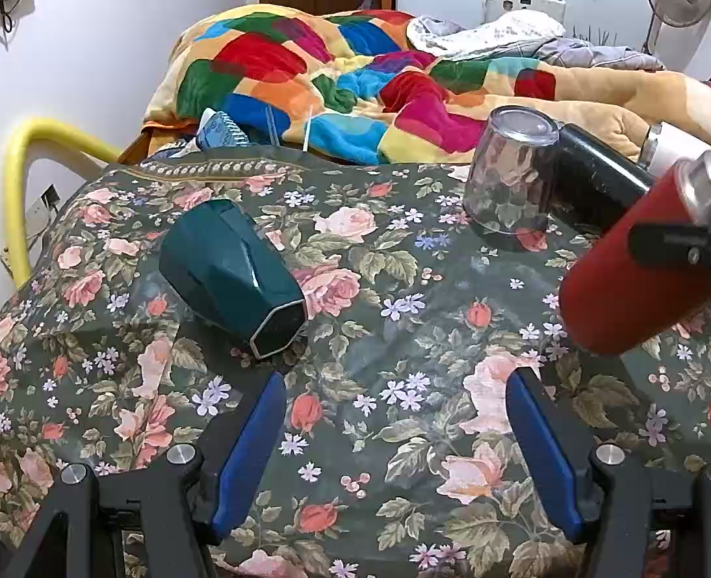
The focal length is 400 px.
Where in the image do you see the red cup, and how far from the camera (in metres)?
[635, 277], 0.140 metres

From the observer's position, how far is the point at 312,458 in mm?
205

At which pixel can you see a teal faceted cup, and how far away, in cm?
(231,277), 21.3 cm

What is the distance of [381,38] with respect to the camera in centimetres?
85.6

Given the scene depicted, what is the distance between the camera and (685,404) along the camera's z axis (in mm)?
188

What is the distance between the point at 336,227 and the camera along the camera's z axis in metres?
0.32

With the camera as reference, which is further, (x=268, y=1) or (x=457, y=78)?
(x=268, y=1)

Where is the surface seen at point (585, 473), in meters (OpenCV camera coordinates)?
(0.047, 0.040, 0.067)

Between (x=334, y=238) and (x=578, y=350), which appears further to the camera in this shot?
(x=334, y=238)

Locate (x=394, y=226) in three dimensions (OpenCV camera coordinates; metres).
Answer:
(0.030, -0.049, 0.312)

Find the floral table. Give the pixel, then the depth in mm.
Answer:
(396,387), 227 mm

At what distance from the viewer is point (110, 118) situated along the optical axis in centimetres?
124.8

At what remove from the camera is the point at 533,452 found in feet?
0.29

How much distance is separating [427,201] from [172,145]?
1.814ft

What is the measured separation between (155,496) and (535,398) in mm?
93

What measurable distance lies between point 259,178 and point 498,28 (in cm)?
83.7

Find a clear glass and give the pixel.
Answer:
(509,179)

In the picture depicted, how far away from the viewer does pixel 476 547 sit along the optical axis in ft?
0.54

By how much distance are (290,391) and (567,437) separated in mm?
179

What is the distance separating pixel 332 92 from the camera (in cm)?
69.6

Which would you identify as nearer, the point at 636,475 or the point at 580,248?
the point at 636,475
